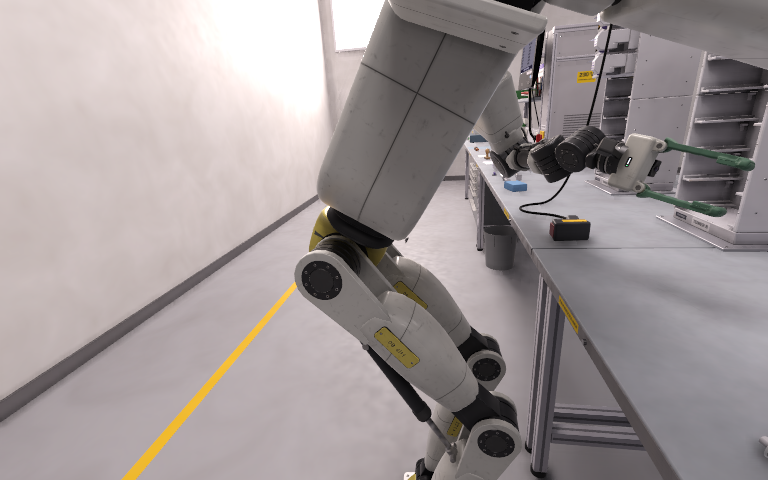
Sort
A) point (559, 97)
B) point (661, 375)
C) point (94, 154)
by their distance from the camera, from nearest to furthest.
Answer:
point (661, 375) → point (94, 154) → point (559, 97)

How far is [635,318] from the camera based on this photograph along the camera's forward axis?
0.612 m

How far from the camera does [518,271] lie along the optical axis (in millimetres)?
2522

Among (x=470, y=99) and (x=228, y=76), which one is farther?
(x=228, y=76)

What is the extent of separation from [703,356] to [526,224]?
0.659 m

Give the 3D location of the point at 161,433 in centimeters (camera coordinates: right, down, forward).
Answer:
(-85.2, 74.1, 137.2)

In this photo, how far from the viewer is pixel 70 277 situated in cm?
177.0

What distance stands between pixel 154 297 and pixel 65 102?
116.9cm

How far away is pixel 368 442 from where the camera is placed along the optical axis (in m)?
1.276

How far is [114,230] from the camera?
6.587 feet

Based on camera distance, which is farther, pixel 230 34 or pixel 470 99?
pixel 230 34

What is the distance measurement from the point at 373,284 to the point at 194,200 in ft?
7.936

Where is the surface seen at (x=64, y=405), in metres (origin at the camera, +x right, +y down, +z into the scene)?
(-1.380, 0.715, 1.548)

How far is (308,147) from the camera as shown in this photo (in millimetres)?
4894

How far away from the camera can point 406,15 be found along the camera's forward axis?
1.202 feet

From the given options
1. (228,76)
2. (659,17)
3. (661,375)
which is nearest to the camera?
(659,17)

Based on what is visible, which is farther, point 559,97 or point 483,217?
point 483,217

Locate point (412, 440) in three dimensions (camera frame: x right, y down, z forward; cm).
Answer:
(10.1, 71.2, 127.2)

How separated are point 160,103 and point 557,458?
283.9 centimetres

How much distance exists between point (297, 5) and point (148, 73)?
9.986ft

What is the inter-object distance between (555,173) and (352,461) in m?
1.100

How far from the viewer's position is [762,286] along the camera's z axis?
0.685 metres

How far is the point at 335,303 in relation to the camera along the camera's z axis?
0.642 meters
